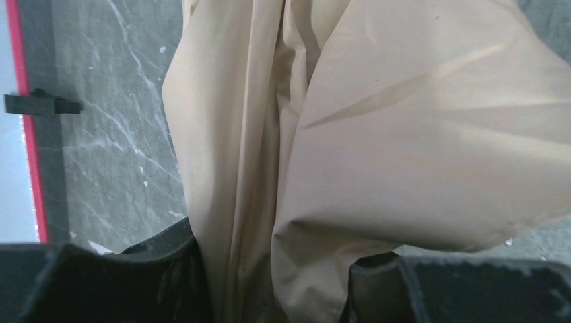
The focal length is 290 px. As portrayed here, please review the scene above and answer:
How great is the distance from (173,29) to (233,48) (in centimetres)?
11.2

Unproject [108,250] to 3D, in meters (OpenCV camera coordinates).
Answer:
(-0.149, 0.074, 0.243)

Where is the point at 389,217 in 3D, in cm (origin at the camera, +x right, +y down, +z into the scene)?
(2.7, 1.4, 7.4)

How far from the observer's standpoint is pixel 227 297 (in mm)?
94

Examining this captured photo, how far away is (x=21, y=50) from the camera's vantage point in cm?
20.1

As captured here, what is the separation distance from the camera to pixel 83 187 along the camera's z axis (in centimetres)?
24.4

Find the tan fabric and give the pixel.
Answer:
(377, 134)

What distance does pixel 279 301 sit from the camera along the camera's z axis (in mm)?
87

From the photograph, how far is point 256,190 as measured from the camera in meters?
0.09

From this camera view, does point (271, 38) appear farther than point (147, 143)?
No

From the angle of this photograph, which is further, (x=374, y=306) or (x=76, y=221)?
(x=76, y=221)

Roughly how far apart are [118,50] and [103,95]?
0.121 feet

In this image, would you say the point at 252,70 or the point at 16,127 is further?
the point at 16,127

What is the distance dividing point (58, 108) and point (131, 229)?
0.343 feet

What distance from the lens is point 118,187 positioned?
223 mm

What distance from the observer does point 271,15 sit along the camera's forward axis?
9.3cm

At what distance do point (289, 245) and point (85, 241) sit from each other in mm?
252

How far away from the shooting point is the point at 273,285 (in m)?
0.09
